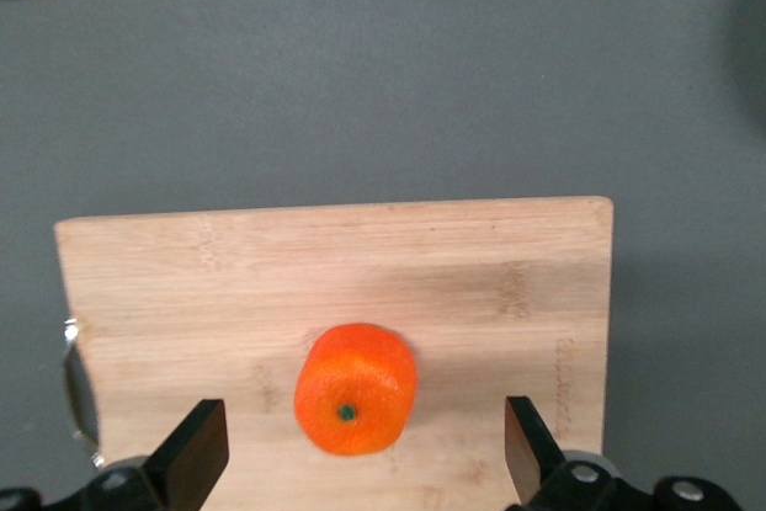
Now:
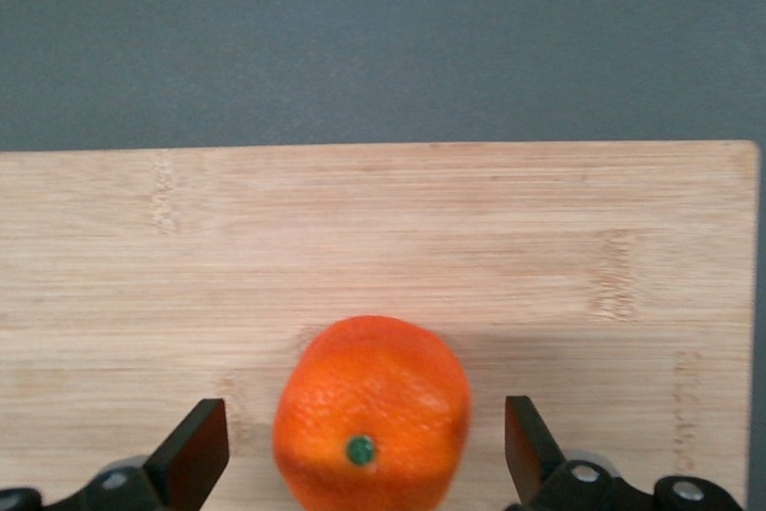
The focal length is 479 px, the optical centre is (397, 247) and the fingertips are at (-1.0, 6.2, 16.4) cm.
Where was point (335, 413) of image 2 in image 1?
[330, 393]
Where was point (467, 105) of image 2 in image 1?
[413, 172]
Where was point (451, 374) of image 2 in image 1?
[402, 365]
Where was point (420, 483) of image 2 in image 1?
[383, 429]
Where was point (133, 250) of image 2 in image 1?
[189, 283]
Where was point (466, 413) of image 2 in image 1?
[413, 386]
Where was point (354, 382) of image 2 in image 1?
[341, 374]
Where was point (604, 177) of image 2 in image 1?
[507, 226]
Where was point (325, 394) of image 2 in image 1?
[324, 382]
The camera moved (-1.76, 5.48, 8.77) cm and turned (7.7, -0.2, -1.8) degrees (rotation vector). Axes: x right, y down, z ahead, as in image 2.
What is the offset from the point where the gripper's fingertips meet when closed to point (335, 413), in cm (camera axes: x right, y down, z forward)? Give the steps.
In image 1: (330, 393)
Lens distortion: small
With the camera's turn undone = (330, 393) rotated by (-7.7, 0.2, 1.8) degrees = (322, 464)
Shift in y = 464 - 413 = 51 px
Pixels from centre = 464 - 247 = 217 px
Depth = (focal length · move down - pixels from centre · move ahead) / shift = (479 · 5.48 - 217 · 8.77) / 51 = (2624.92 - 1903.09) / 51 = 721.83 / 51 = 14.2 cm
Right of the camera = (x - centre x) · depth / focal length = (335 - 397) · 14.2 / 479 = -1.8 cm
Down from the camera = (y - centre y) · depth / focal length = (413 - 247) · 14.2 / 479 = 4.9 cm
Offset = (right, down, depth) - fingertips = (-1.8, 4.9, 14.2) - (-1.0, 6.2, 16.4) = (-0.8, -1.3, -2.2) cm
Between the fingers? maybe
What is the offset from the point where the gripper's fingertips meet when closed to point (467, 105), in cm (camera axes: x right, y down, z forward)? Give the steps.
In image 1: (413, 172)
Lens distortion: small
With the camera's turn undone = (413, 172) rotated by (-7.7, 0.2, 1.8) degrees = (416, 238)
Shift in y = 238 - 105 = 133 px
Pixels from centre = 238 - 247 = -9 px
Depth = (focal length · move down - pixels from centre · move ahead) / shift = (479 · 5.48 - (-9) · 8.77) / 133 = (2624.92 - (-78.93)) / 133 = 2703.85 / 133 = 20.3 cm
Right of the camera = (x - centre x) · depth / focal length = (467 - 397) · 20.3 / 479 = 3.0 cm
Down from the camera = (y - centre y) · depth / focal length = (105 - 247) · 20.3 / 479 = -6.0 cm
Offset = (right, down, depth) - fingertips = (3.0, -6.0, 20.3) - (-1.0, 6.2, 16.4) = (4.0, -12.2, 3.9) cm
Between the fingers? no
